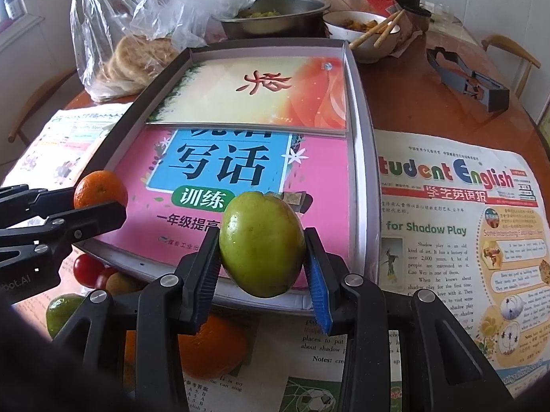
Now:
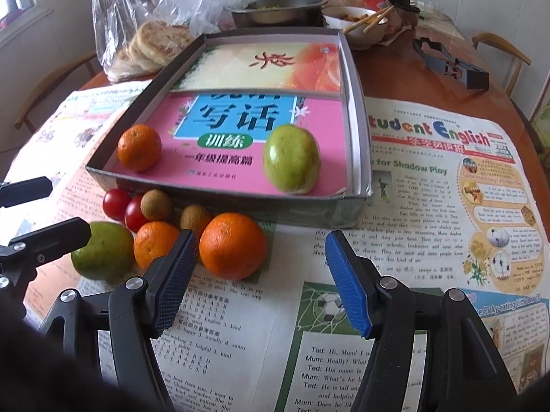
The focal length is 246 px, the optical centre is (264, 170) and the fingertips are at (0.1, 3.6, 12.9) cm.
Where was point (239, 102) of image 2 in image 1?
[222, 142]
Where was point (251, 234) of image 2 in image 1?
[223, 342]
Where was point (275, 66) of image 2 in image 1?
[267, 90]
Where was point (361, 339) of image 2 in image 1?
out of view
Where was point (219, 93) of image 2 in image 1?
[201, 127]
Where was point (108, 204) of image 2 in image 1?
[78, 270]
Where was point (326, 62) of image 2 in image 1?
[329, 85]
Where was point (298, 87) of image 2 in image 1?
[294, 122]
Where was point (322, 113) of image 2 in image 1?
[323, 159]
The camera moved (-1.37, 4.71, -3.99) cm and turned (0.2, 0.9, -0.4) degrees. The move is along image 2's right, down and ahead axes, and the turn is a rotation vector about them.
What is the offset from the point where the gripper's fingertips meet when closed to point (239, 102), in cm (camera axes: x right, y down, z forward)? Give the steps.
Same point in image 1: (222, 142)
Lens distortion: small
Without the rotation = (222, 142) rotated by (-0.2, -0.9, 0.4) degrees = (218, 142)
Parallax in y = 142 - 102 = 40 px
Pixels from centre = 142 - 170 = -28 px
Depth = (focal length * move down - pixels from centre * move ahead) / parallax = (246 * 4.71 - (-28) * (-3.99)) / 40 = (1158.66 - 111.72) / 40 = 1046.94 / 40 = 26.2 cm
Right of the camera ≈ -2.7 cm
Down from the camera ≈ -7.5 cm
From the fingertips = (right, down, depth) - fingertips = (-2.7, -7.5, 26.2) - (0.1, 3.6, 12.9) = (-2.8, -11.1, 13.3) cm
Between the fingers? no
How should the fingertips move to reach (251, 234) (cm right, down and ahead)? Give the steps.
Same point in image 1: (223, 342)
Lens distortion: too large to triangulate
Depth ≈ 13.1 cm
Right of the camera = (x - centre x) * depth / focal length = (251 - 264) * 13.1 / 246 = -0.7 cm
Down from the camera = (y - centre y) * depth / focal length = (234 - 170) * 13.1 / 246 = 3.4 cm
From the fingertips = (right, down, depth) - fingertips = (-0.7, 3.4, 13.1) - (0.1, 3.6, 12.9) = (-0.8, -0.2, 0.2) cm
Between the fingers? yes
